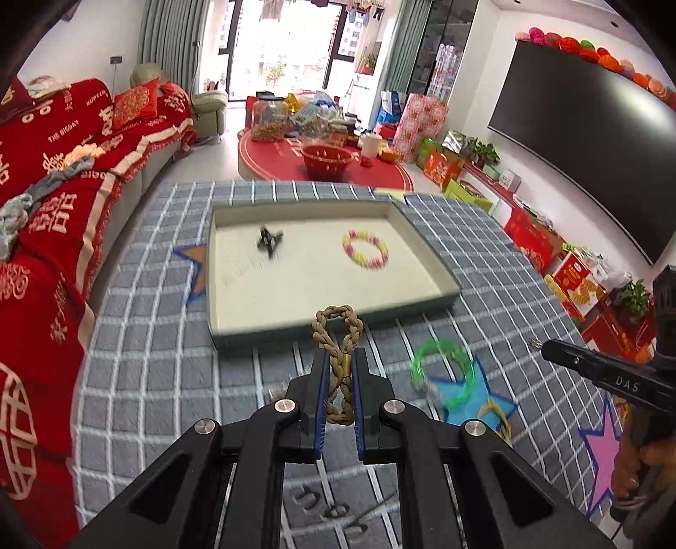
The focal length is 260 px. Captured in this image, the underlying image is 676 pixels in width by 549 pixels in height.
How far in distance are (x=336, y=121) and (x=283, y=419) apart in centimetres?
134.8

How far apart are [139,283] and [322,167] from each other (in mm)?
644

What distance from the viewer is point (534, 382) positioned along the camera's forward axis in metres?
0.261

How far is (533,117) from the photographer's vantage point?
50.77 inches

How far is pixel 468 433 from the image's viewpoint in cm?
5.8

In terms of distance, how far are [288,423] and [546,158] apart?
2.228m

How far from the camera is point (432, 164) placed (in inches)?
85.98

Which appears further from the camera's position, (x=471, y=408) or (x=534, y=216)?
(x=534, y=216)

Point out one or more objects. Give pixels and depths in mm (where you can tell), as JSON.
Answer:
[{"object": "grey grid-patterned mat", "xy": [148, 338], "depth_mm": 212}, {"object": "tray", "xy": [237, 334], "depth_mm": 207}, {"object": "small dark clip", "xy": [268, 242], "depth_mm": 319}, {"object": "pink-and-yellow bead bracelet", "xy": [366, 249]}, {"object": "green translucent bangle", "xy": [442, 376]}]

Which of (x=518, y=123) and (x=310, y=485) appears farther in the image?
(x=518, y=123)

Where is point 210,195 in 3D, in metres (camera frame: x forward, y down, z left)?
(0.402, -0.167, 0.232)

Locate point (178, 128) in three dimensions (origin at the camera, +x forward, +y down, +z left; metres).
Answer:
(1.342, -1.153, 1.168)

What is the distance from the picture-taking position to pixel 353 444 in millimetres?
191

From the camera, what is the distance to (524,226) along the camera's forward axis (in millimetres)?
1363

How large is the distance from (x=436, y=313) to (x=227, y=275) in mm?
258

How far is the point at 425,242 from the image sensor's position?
1.186ft

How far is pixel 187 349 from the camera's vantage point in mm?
216

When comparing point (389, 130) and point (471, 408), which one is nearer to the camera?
point (471, 408)
